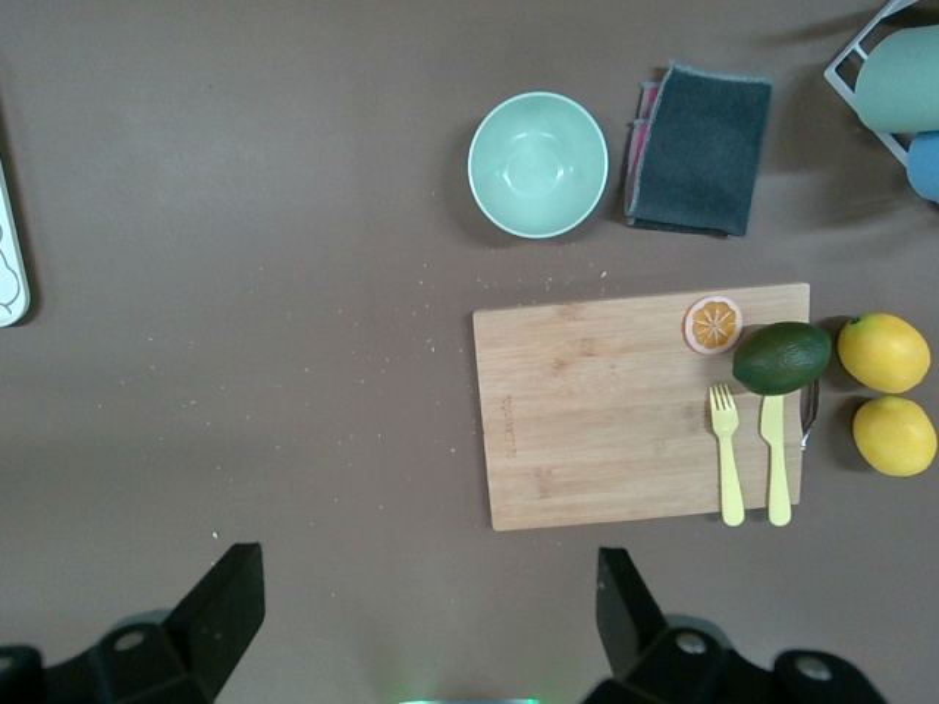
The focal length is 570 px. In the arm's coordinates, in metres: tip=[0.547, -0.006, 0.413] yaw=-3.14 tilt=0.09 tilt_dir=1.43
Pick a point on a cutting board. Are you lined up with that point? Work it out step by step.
Cutting board: pixel (597, 436)
Spot straight below the gripper: (463, 329)
Gap right in the picture: about 0.137 m
Gap up in the picture: about -0.109 m
Picture right, in the arm's axes = (cos(yaw), sin(yaw)) = (cos(-3.14), sin(-3.14)) = (-1.000, -0.002)
Picture up, in the arm's axes = (-sin(yaw), cos(yaw)) = (0.002, -1.000)
Move = gap right * picture right + gap up * picture up = 0.137 * (-1.000, -0.002) + (-0.109) * (0.002, -1.000) = (-0.137, 0.109) m
New position = tip + move = (0.547, -0.006) + (-0.137, 0.109) = (0.410, 0.103) m
Length of the move = sqrt((-0.137)^2 + 0.109^2) = 0.175 m
Lined up (within 0.02 m)? 0.175 >= 0.02, so no
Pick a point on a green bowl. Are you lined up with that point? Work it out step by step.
Green bowl: pixel (539, 160)
Spot straight below the gripper: (463, 329)
Gap right in the picture: about 0.072 m
Gap up in the picture: about 0.160 m
Picture right, in the arm's axes = (cos(yaw), sin(yaw)) = (cos(-3.14), sin(-3.14)) = (-1.000, -0.002)
Picture up, in the arm's axes = (-sin(yaw), cos(yaw)) = (0.002, -1.000)
Move = gap right * picture right + gap up * picture up = 0.072 * (-1.000, -0.002) + 0.160 * (0.002, -1.000) = (-0.072, -0.160) m
New position = tip + move = (0.547, -0.006) + (-0.072, -0.160) = (0.475, -0.166) m
Length of the move = sqrt((-0.072)^2 + (-0.160)^2) = 0.175 m
Lined up (within 0.02 m)? 0.175 >= 0.02, so no
